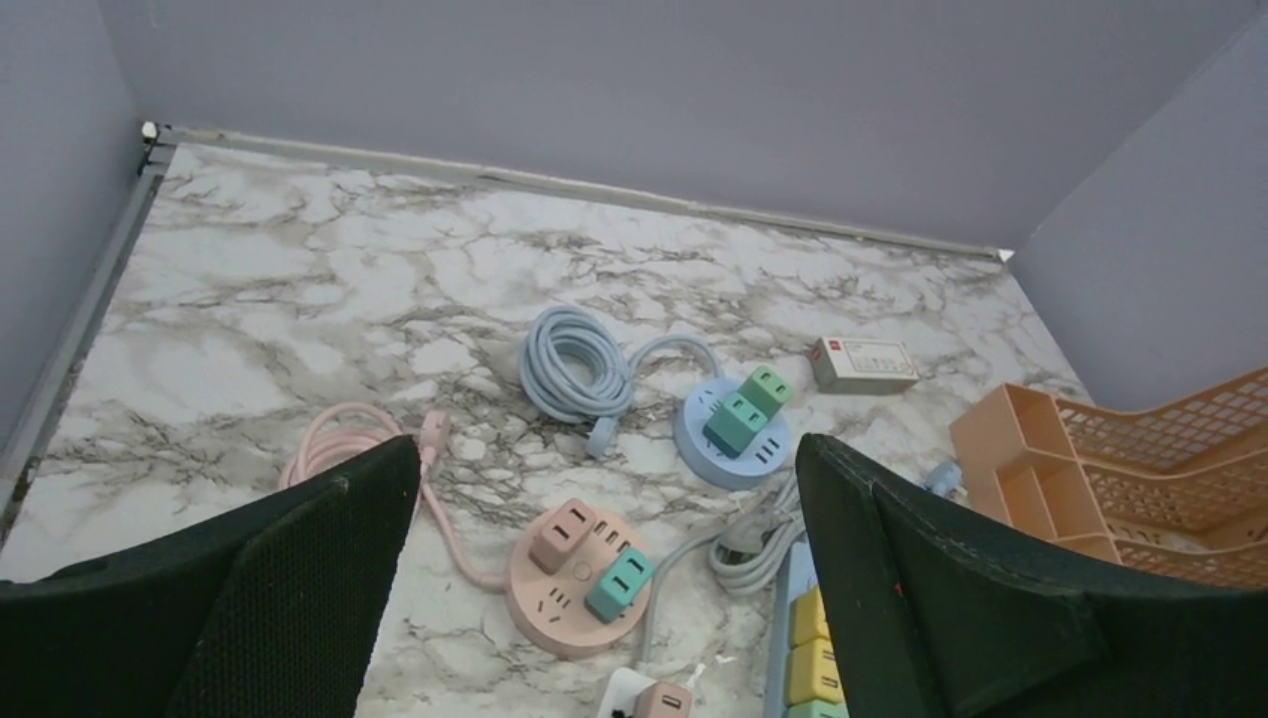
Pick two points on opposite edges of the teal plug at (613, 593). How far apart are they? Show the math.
True size ≈ 5.5 cm
Opposite edges: (595, 616), (644, 556)
Size in pixels = √((644 - 595)² + (616 - 556)²) = 77 px
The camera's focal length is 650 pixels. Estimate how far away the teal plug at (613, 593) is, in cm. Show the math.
Depth = focal length · true size / size in pixels = 650 · 5.5 / 77 = 46.4 cm
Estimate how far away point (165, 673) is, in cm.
6.8
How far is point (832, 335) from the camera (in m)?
0.78
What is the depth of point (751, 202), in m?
0.88
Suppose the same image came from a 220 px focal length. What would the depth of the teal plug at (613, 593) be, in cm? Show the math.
Depth = focal length · true size / size in pixels = 220 · 5.5 / 77 = 15.7 cm
